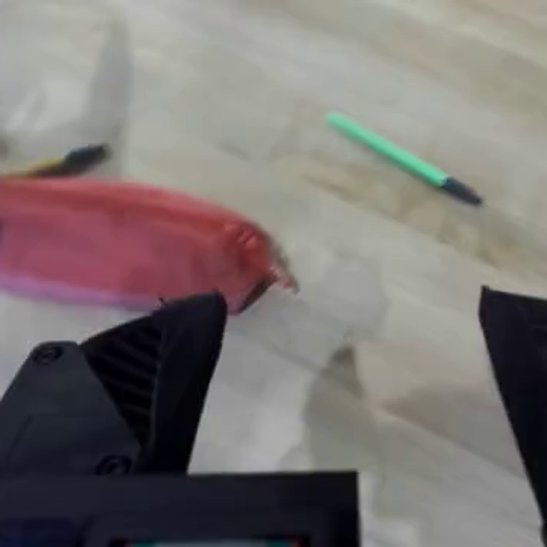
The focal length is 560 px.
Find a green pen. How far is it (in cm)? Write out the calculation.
Pixel: (412, 164)
Endpoints: (328, 114), (480, 203)
Apparent size = √((480 - 328)² + (203 - 114)²) = 176 px
Actual size ≈ 14.6 cm
Distance from the camera = focal length × actual size / apparent size = 560 × 14.6 / 176 = 46.5 cm
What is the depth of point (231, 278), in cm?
39.1
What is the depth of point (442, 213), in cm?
44.8
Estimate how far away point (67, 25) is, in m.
0.499
